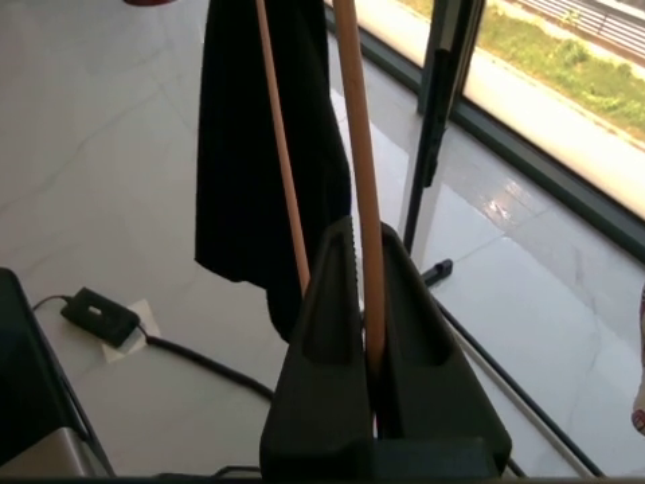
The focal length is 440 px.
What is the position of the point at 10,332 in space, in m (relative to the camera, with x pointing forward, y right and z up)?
(0.389, -0.282, -0.082)

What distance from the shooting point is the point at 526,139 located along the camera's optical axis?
1220 millimetres

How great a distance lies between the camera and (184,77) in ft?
5.310

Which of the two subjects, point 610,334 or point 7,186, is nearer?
point 610,334

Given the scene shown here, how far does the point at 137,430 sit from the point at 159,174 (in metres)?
0.752

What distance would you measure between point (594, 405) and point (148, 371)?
3.067ft

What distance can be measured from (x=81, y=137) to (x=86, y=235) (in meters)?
0.451

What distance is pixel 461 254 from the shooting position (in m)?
1.027

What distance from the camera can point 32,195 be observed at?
136.1cm

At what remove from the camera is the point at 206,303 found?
1.091m

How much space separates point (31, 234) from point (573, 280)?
1.442m

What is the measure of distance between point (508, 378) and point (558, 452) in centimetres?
14.6

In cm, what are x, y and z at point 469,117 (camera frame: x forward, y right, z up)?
(128.2, 43.0, 36.4)

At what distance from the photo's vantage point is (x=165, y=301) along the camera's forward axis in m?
1.104

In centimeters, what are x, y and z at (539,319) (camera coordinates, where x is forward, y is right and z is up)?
(91.2, 45.2, -16.1)

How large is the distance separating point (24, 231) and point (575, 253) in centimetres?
148.7

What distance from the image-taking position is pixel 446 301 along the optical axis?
957 millimetres

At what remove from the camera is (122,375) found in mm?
1022

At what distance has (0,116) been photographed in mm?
1629

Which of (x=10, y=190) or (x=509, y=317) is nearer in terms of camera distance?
(x=509, y=317)

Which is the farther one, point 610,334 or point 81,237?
point 81,237
